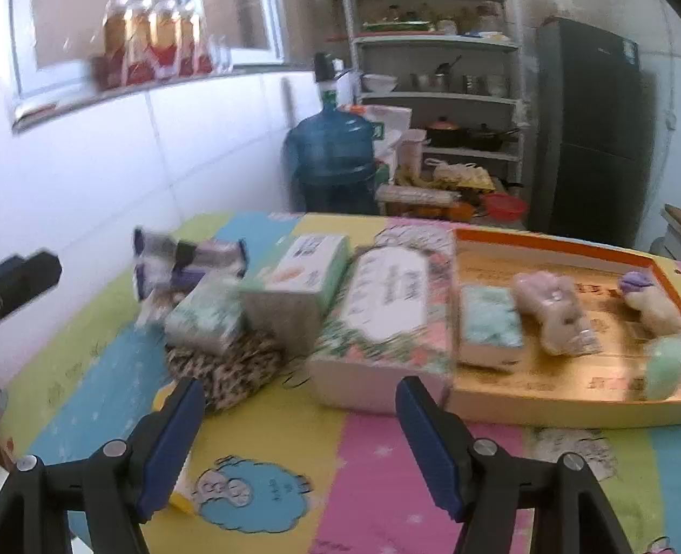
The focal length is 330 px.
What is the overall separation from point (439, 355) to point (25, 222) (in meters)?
0.469

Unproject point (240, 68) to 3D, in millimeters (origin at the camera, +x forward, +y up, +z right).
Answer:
(715, 549, -244)

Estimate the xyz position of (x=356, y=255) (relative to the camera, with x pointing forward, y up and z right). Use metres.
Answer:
(0.287, 0.018, 0.014)

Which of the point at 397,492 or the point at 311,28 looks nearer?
the point at 397,492

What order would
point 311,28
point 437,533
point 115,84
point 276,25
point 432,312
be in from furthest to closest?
point 311,28
point 276,25
point 115,84
point 432,312
point 437,533

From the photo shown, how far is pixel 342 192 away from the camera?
3.452 ft

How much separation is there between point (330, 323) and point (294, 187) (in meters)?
0.937

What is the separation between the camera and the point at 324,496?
6.52 inches

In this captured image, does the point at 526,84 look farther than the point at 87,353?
Yes

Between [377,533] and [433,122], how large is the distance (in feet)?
7.152

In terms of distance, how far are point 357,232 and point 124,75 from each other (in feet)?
1.507

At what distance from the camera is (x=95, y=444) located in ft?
0.605

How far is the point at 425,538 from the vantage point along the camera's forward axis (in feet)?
0.448

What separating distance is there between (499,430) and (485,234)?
23.1 cm

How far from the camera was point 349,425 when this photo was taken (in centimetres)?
20.7

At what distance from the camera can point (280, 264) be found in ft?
0.854

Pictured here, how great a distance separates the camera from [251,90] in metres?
0.759

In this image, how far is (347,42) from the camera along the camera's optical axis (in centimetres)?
164.0

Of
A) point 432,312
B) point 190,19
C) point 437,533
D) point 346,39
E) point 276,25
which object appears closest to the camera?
point 437,533

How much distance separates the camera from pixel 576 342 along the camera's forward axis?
0.203 metres

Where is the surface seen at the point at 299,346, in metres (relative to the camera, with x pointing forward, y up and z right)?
(0.255, -0.055, -0.032)

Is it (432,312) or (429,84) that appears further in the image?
(429,84)

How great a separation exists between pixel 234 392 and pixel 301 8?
6.199 feet
